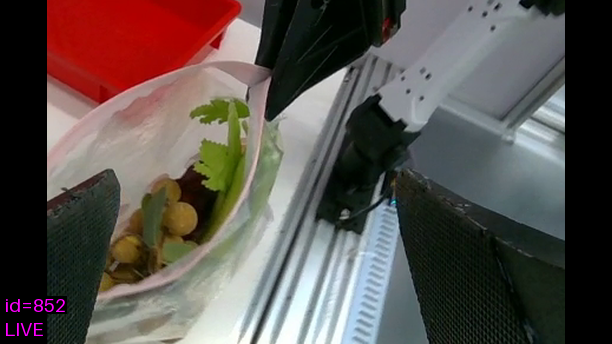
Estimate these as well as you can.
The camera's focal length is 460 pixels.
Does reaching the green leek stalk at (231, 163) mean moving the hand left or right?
The answer is left.

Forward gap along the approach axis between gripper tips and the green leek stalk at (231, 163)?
I'd say 8.0 cm.

